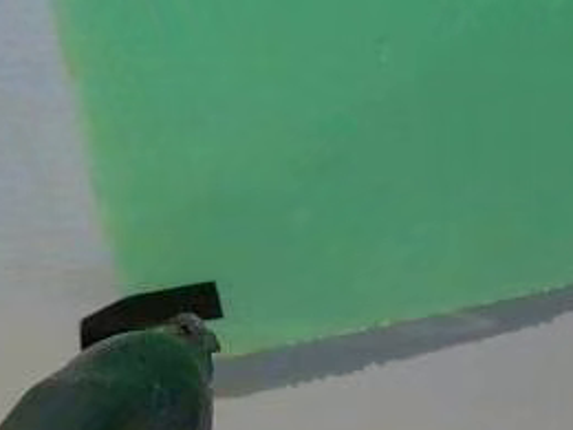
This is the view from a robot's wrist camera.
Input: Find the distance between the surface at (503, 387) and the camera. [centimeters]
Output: ~39.3 centimeters
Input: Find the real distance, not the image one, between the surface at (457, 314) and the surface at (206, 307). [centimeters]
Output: ~10.2 centimeters
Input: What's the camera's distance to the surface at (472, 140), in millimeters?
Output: ~289 millimeters
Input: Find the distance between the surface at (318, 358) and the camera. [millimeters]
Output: ~345 millimeters
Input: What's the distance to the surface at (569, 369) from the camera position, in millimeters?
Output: ~397 millimeters
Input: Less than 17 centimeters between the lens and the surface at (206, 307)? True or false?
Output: false
